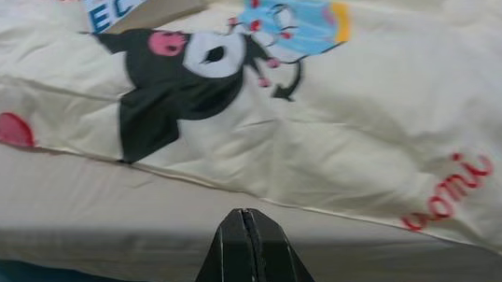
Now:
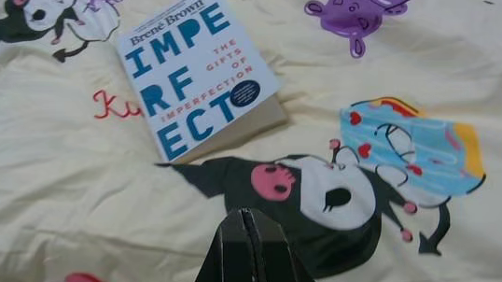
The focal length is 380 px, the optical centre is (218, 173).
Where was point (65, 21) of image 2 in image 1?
out of view
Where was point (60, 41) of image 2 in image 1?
out of view
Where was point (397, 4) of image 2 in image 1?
out of view
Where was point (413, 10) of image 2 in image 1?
out of view
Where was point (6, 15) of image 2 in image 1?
out of view
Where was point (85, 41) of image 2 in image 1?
out of view
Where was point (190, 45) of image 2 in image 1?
out of view
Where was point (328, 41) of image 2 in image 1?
out of view
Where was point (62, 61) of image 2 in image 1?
out of view
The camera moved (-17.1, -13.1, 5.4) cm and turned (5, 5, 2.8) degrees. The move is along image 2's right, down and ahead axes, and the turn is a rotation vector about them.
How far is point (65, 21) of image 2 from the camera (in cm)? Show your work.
Same point in image 1: out of view, so can't triangulate
Depth ≈ 46.8 cm
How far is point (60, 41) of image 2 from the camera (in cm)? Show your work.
Same point in image 1: out of view, so can't triangulate
Depth ≈ 45.5 cm
